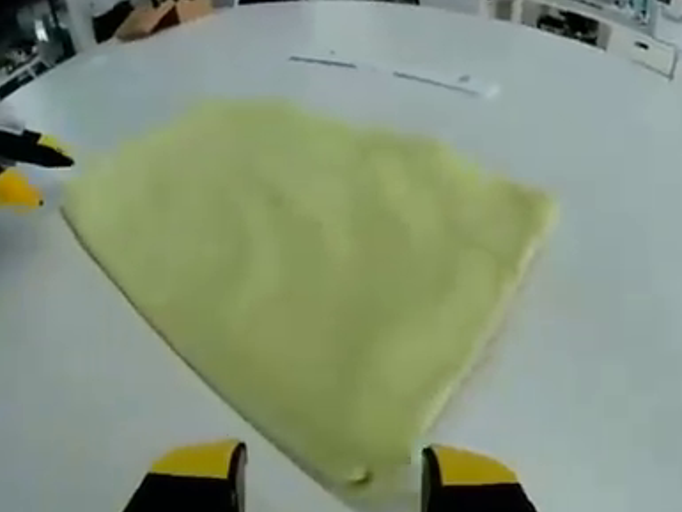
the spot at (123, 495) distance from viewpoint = 0.113 m
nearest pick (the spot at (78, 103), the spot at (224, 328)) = The spot at (224, 328)
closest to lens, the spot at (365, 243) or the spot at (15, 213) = The spot at (365, 243)
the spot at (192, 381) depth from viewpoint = 0.152 m
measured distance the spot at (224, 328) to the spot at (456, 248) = 0.124 m
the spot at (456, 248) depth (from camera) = 0.190 m
